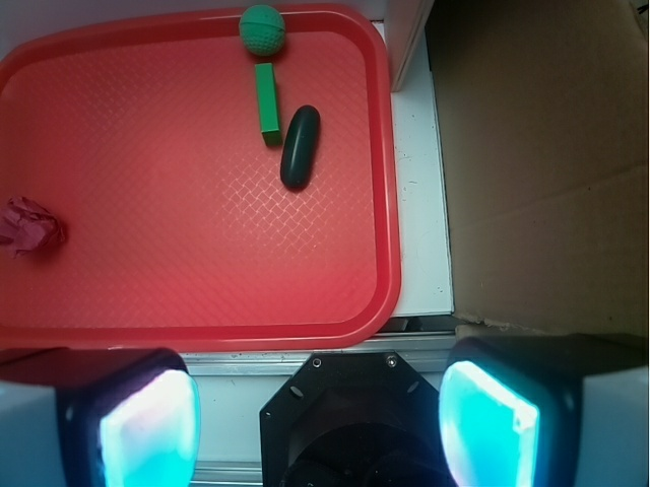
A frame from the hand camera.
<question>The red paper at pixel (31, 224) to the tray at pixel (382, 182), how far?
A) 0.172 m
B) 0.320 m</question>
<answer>B</answer>
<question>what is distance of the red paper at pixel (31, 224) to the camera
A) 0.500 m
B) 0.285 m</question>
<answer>B</answer>
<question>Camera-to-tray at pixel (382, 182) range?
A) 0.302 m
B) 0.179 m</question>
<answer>A</answer>
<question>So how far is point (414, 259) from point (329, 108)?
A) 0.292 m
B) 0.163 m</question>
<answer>B</answer>
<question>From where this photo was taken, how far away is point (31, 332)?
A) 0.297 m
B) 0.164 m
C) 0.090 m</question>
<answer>A</answer>
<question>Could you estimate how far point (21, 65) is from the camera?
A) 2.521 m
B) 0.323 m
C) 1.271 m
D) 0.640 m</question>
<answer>B</answer>
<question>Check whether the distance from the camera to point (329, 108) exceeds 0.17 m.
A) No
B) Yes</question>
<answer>B</answer>
